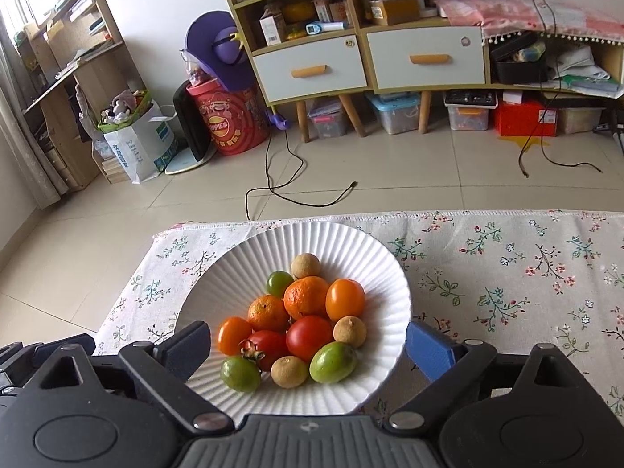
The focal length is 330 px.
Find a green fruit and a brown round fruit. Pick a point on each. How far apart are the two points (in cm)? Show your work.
Green fruit: pixel (336, 359), depth ≈ 20.3 cm
Brown round fruit: pixel (351, 331), depth ≈ 21.9 cm
Gap in the image plane ≈ 1.9 cm
Depth gap = 21.9 - 20.3 = 1.6 cm
Distance = √(gap in the image plane² + depth gap²) = √(1.9² + 1.6²) = 2.5 cm
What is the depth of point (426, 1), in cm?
80.1
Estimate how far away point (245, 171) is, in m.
1.149
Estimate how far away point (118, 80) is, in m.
1.305
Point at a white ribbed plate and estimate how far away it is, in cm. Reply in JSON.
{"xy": [225, 291], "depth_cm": 30.3}
